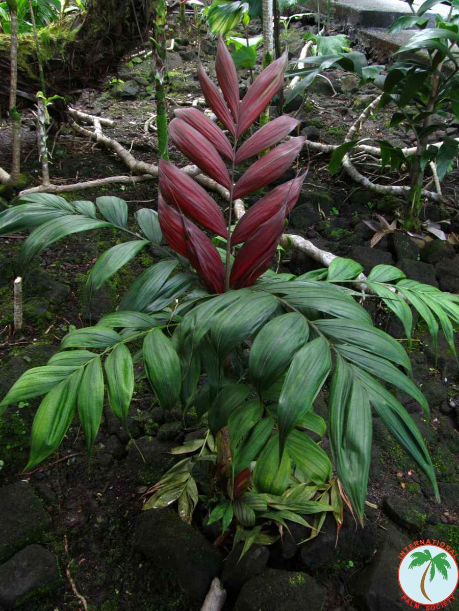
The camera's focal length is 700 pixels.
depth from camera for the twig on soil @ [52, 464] 1.59m
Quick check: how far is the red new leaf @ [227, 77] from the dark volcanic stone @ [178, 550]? 0.89m
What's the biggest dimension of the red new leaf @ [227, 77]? 0.15m
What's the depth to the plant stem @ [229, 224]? 1.24m
